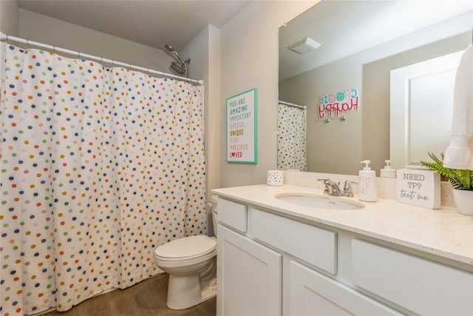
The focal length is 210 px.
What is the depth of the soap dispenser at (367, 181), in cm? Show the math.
Opposite edges: (368, 160), (367, 201)
True size ≈ 19.8 cm
Size in the image = √((368 − 367)² + (201 − 160)²) = 41 px
Distance = focal length × true size / size in the image = 210 × 19.8 / 41 = 101.4 cm
